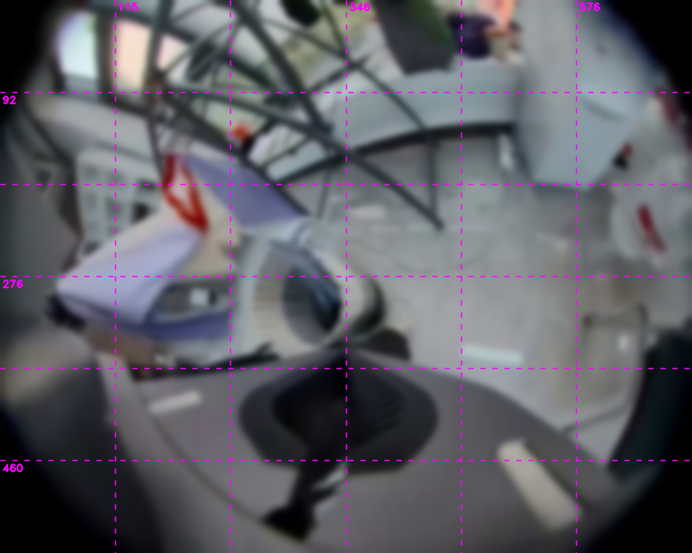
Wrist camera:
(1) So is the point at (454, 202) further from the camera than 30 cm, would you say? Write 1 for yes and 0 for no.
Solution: 1
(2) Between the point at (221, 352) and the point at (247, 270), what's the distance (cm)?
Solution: approximately 127.3 cm
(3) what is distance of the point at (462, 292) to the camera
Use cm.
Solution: approximately 54.5 cm
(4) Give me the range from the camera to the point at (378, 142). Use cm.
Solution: approximately 74.1 cm
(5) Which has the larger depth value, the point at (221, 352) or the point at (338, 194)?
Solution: the point at (221, 352)
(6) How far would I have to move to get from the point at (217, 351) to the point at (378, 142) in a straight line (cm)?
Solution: approximately 284.3 cm
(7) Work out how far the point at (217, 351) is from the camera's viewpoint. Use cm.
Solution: approximately 178.9 cm
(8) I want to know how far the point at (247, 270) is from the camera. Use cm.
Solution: approximately 150.0 cm
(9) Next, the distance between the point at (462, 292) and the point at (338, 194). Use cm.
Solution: approximately 84.6 cm
